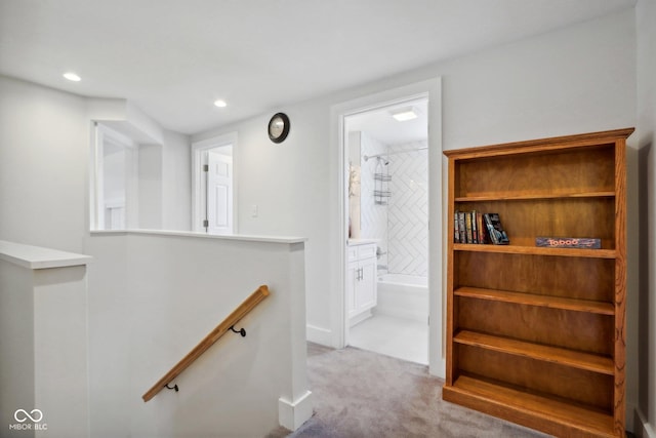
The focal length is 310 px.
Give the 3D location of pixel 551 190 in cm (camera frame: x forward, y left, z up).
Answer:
(189, -137, 18)

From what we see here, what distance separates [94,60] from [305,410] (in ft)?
9.55

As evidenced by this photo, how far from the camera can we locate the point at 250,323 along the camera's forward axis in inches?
81.6

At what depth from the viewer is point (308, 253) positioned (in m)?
3.12

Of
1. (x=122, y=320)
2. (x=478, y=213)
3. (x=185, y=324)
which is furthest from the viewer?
(x=122, y=320)

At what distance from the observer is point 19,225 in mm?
2705

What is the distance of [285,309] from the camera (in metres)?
1.86

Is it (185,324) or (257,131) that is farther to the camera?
(257,131)

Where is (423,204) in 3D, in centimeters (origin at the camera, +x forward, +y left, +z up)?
(477, -148, 22)

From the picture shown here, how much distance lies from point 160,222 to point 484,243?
3769mm

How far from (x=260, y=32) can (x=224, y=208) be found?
3.08 meters

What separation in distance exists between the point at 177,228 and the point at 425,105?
3.52 m

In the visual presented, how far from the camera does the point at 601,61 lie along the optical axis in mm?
1835

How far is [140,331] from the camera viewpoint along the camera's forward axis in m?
3.09

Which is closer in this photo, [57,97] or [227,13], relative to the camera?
[227,13]

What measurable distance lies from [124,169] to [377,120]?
11.1 ft

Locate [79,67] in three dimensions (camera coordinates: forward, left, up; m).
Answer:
(2.46, 1.97, 1.20)

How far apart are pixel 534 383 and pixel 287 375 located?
1560mm

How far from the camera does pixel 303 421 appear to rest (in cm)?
186

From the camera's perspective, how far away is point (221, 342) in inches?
90.0

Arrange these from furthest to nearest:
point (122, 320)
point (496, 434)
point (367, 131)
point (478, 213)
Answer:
point (367, 131)
point (122, 320)
point (478, 213)
point (496, 434)

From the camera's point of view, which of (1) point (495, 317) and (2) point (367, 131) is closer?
(1) point (495, 317)

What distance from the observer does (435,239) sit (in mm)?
2363
